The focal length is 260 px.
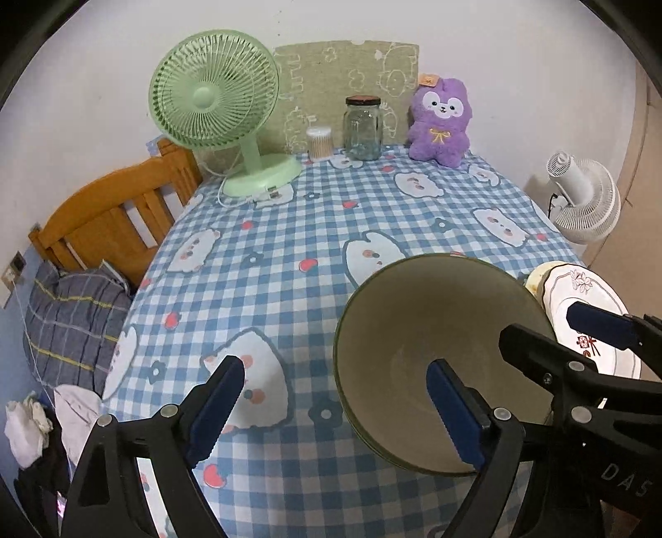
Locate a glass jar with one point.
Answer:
[363, 128]

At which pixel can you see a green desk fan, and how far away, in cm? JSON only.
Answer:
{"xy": [224, 108], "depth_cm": 27.3}

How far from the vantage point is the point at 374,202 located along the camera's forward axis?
1.241 ft

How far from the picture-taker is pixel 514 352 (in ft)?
0.296

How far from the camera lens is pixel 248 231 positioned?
0.357 metres

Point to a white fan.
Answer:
[588,203]

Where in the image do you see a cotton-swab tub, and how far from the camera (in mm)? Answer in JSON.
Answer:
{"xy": [320, 143], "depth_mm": 468}

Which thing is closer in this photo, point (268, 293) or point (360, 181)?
point (268, 293)

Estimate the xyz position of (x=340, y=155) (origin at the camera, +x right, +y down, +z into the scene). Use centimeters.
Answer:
(1.6, -30.2, 51.9)

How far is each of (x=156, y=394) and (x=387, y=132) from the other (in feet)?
2.175

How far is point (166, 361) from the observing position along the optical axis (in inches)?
8.94

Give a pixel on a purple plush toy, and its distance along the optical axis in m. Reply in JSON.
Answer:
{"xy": [439, 124], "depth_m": 0.412}

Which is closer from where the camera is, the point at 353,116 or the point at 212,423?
the point at 212,423

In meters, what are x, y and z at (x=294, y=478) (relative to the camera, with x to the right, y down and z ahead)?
(-0.030, 0.147, 0.156)

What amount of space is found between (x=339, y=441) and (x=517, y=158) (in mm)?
853

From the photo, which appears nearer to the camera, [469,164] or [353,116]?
[353,116]

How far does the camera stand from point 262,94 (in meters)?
0.281

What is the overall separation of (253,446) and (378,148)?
0.553 meters

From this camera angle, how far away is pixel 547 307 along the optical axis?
0.172m

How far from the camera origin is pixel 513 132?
1.597 feet

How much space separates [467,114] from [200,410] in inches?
24.61

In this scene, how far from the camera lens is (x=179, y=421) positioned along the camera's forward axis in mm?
61
